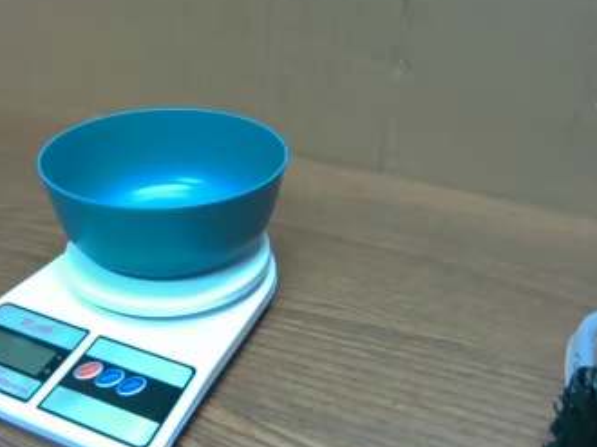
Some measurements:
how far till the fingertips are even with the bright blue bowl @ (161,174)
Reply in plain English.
The forward offset of the bright blue bowl @ (161,174) from the gripper's fingertips along the tool axis is 36.4 centimetres.
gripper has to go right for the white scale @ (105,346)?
no
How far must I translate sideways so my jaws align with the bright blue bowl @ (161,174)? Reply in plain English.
Measured left/right from the fingertips, the bright blue bowl @ (161,174) sits 9.8 centimetres to the left.
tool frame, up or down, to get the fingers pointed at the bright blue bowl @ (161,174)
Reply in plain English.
To aim directly at the bright blue bowl @ (161,174), the end effector must shift, in its own frame, down.
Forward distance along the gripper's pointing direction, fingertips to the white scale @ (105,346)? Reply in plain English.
The white scale @ (105,346) lies ahead of the gripper tips, along the gripper axis, by 19.8 centimetres.
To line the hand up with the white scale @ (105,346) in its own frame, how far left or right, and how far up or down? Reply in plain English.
The alignment correction needed for the white scale @ (105,346) in the gripper's frame is 10.3 centimetres to the left and 15.9 centimetres down.
